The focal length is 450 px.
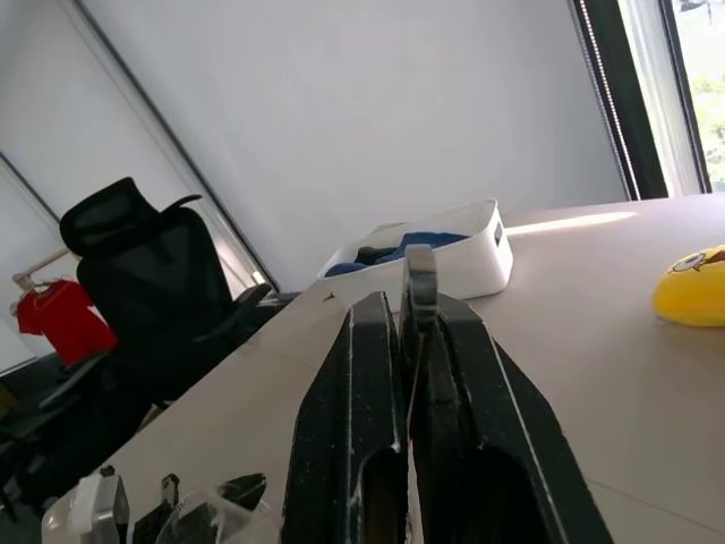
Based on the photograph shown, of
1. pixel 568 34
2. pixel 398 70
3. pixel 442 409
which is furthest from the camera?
pixel 398 70

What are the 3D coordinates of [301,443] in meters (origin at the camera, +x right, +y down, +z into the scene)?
(-0.008, 0.023, 0.061)

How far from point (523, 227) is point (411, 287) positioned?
0.64m

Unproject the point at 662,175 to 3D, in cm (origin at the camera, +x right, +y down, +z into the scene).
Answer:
(44.9, -14.4, 65.4)

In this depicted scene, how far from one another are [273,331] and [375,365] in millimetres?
753

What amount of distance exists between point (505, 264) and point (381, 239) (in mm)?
198

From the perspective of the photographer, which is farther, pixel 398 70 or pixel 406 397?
pixel 398 70

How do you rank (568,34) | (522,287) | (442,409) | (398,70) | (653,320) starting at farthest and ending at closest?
(398,70)
(568,34)
(522,287)
(653,320)
(442,409)

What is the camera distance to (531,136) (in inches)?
30.69

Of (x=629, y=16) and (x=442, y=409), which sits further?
(x=629, y=16)

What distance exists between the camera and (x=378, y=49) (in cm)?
87.2

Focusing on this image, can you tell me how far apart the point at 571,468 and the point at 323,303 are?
2.418 ft

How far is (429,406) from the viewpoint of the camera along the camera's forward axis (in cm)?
6.3

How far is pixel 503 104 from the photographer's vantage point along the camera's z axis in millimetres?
785

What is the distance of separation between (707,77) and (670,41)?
95 mm

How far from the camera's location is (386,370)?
6.7 cm

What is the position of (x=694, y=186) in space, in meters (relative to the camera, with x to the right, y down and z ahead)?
(0.530, -0.136, 0.697)

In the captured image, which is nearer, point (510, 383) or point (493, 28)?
point (510, 383)

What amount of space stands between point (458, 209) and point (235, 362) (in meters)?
0.46

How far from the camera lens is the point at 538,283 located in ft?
1.67

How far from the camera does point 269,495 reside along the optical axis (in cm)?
39.6

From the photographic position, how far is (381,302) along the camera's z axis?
0.09 m

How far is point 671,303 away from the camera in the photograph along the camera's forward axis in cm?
33.6
